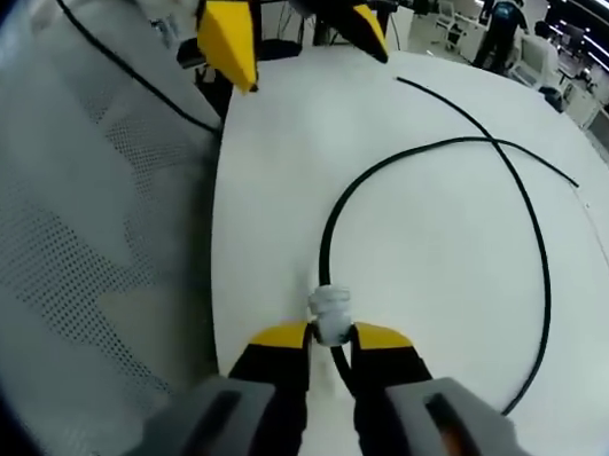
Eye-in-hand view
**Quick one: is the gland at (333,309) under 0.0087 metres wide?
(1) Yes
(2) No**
2

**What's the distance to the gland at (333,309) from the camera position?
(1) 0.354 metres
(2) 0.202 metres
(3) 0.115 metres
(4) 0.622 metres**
3

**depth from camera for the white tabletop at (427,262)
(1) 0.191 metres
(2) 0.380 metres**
1

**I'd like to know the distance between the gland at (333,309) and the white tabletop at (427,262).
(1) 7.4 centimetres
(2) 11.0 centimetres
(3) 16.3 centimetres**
2

